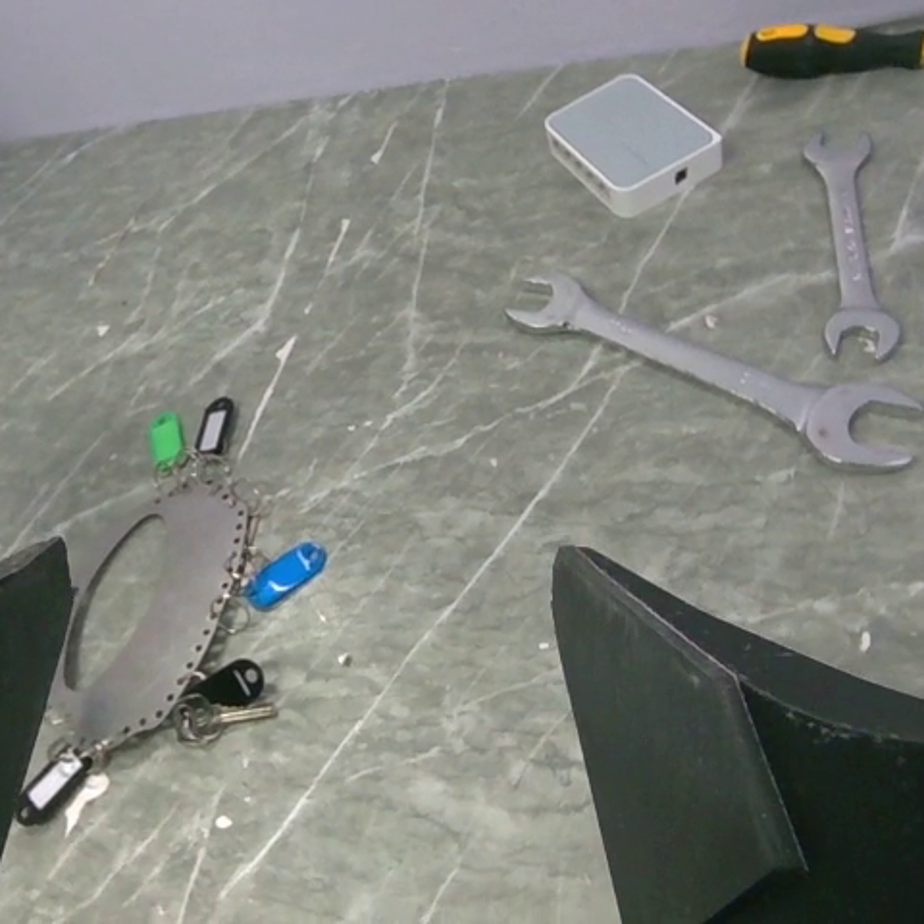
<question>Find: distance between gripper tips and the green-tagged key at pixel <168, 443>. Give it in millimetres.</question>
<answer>412 mm</answer>
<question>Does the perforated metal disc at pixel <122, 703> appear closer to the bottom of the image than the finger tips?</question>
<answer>yes</answer>
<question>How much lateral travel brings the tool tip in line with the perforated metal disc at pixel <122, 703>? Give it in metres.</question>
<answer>left 0.112 m</answer>
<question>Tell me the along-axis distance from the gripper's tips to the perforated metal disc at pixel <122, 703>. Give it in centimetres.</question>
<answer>10.3 cm</answer>
